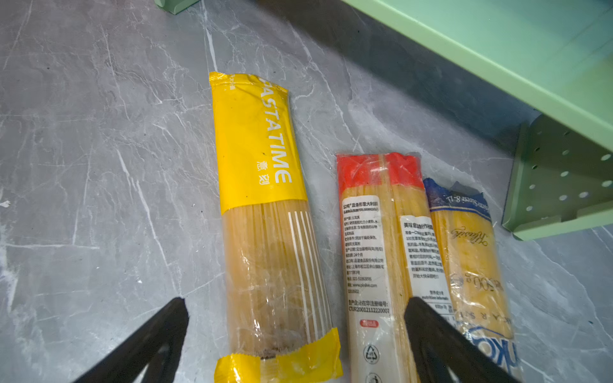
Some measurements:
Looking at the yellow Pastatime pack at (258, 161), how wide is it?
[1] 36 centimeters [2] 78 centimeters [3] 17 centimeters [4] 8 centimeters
[4] 8 centimeters
